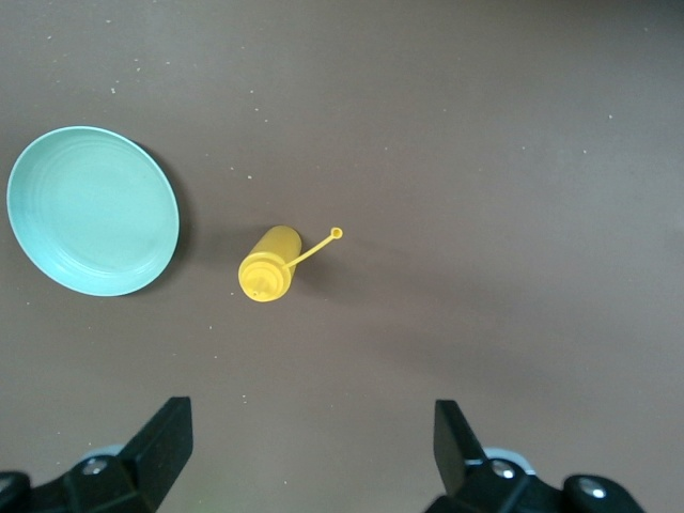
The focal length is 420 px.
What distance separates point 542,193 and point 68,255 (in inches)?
23.04

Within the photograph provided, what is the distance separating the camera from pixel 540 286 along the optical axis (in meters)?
0.522

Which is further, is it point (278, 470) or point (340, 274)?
point (278, 470)

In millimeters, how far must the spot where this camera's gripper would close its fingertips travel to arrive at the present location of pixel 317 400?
425

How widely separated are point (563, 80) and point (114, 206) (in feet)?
1.783

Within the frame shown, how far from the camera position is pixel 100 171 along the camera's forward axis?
0.485 m

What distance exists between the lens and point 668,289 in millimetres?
521

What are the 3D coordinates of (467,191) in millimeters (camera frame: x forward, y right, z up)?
(493, 146, 80)

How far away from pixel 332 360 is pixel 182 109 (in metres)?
0.360

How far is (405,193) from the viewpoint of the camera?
0.494 m

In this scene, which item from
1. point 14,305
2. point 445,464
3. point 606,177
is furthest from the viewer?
point 14,305

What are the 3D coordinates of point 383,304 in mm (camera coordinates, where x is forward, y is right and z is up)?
(530, 49, -58)

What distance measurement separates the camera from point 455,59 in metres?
0.457

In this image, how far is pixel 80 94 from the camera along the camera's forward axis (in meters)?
0.469

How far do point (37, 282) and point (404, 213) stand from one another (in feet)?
1.560

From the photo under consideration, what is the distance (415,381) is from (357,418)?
0.097 meters

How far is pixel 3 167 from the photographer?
1.609ft

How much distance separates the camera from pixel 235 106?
0.470 meters

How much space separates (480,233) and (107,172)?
0.453m

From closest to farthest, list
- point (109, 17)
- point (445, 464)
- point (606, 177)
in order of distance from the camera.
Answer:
point (445, 464)
point (109, 17)
point (606, 177)

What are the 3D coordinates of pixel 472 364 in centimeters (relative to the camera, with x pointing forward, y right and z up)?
(55.0, 17.1, -14.2)

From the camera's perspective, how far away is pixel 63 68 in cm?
46.2

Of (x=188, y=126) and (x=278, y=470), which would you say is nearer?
(x=188, y=126)

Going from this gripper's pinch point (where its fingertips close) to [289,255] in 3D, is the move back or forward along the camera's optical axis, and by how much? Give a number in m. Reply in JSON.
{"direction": "forward", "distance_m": 0.239}

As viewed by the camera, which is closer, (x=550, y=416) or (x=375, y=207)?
(x=375, y=207)

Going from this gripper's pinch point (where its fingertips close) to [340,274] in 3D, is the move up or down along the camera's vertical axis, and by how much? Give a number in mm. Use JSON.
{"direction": "up", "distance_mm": 40}

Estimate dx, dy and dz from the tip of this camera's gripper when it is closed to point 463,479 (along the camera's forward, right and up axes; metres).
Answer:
(-0.052, 0.043, 0.000)
